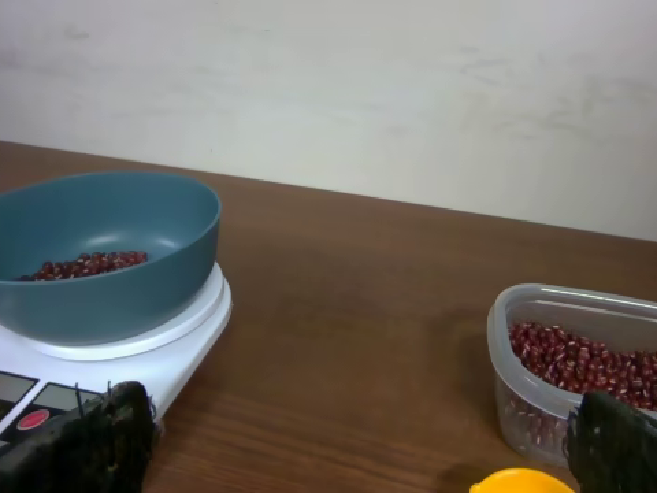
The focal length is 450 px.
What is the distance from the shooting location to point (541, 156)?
553 millimetres

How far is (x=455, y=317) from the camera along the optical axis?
405 millimetres

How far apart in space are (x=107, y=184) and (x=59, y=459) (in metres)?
0.361

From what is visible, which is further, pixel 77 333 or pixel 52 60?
pixel 52 60

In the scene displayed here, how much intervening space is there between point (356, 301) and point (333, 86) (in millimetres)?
308

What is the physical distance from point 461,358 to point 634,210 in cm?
38.0

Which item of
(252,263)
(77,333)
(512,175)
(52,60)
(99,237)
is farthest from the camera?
(52,60)

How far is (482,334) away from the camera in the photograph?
0.382 meters

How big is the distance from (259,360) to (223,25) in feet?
1.468

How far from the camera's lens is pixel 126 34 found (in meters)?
0.622

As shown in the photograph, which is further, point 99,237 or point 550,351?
point 99,237

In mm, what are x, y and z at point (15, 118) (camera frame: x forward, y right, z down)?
(735, -488, -201)

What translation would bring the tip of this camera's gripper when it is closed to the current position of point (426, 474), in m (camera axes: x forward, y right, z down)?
(0.172, 0.052, 0.105)

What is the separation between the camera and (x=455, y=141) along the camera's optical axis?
572 mm

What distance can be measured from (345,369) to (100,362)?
0.169 meters

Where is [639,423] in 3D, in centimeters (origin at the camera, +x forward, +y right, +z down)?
(7.0, 5.3, 3.0)

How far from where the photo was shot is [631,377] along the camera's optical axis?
28.0 cm

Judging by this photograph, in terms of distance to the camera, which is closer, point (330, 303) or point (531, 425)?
point (531, 425)

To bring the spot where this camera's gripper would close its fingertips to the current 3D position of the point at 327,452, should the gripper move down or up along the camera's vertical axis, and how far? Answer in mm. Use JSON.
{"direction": "down", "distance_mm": 95}

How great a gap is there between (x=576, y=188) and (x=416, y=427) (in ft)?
1.394

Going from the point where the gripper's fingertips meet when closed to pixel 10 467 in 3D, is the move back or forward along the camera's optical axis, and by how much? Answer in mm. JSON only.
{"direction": "back", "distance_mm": 31}

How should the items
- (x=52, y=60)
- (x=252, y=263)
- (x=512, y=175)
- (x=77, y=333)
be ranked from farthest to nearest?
(x=52, y=60), (x=512, y=175), (x=252, y=263), (x=77, y=333)

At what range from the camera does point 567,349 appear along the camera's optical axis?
0.297m

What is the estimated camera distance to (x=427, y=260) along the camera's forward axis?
0.492 meters

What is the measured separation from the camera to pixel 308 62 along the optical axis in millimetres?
575

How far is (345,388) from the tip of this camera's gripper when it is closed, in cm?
24.2

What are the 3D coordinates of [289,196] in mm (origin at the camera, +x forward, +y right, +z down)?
(624, -52, -69)
